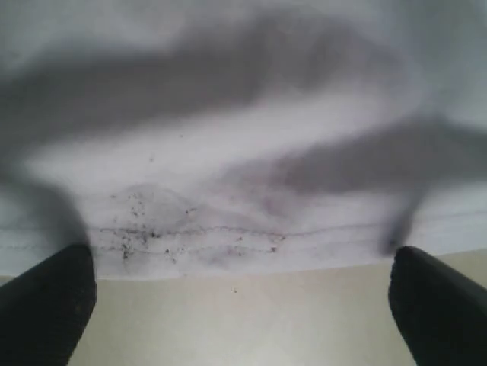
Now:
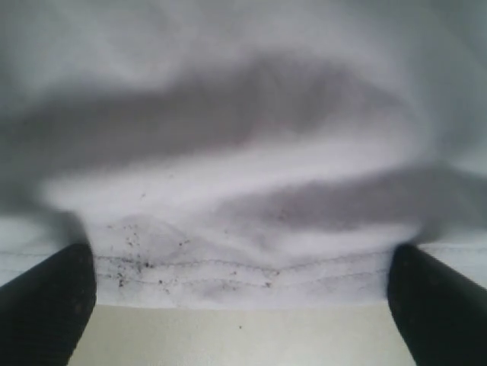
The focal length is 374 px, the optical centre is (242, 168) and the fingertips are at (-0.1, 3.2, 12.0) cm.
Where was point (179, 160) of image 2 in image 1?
[183, 124]
